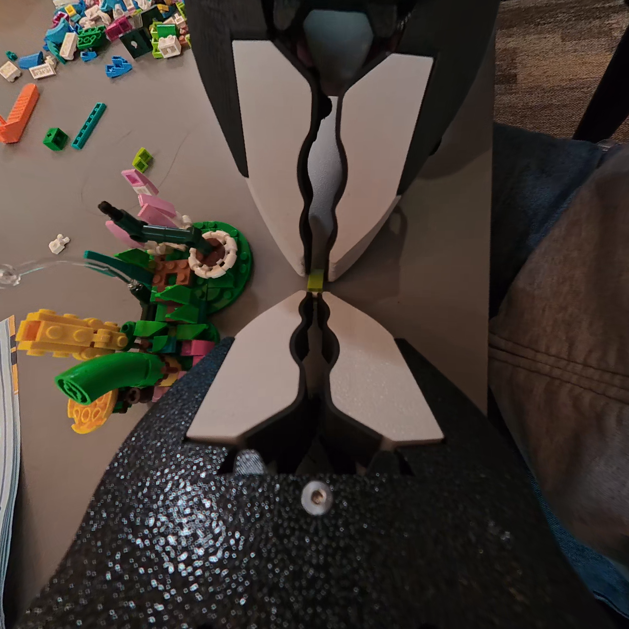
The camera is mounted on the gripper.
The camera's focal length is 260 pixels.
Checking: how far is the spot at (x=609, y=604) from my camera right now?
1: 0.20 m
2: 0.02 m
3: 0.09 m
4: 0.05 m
1

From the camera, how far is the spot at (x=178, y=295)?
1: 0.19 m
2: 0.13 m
2

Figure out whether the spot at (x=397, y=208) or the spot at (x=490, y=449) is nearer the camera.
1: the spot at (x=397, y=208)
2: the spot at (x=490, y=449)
2

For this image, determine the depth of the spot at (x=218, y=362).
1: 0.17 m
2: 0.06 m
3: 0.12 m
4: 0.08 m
4

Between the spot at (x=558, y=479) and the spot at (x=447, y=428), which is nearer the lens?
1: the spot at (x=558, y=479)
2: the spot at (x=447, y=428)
2

